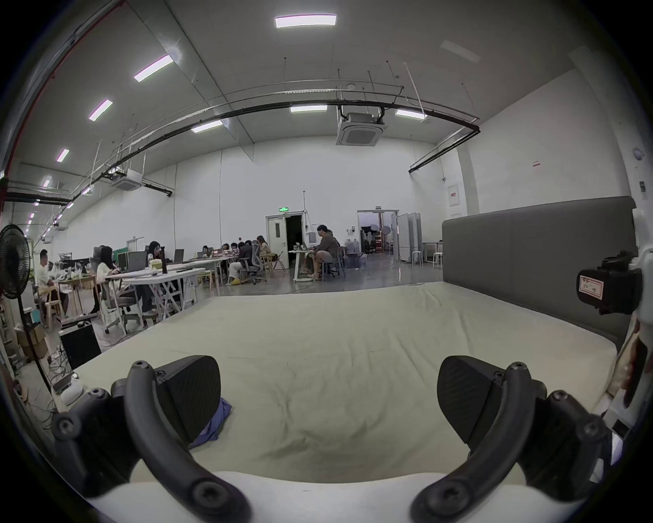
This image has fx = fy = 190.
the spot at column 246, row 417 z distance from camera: 0.319 meters
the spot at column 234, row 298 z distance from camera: 1.380 meters
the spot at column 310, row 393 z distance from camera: 0.416 meters
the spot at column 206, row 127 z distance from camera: 4.522 meters
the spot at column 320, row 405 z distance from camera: 0.372 meters
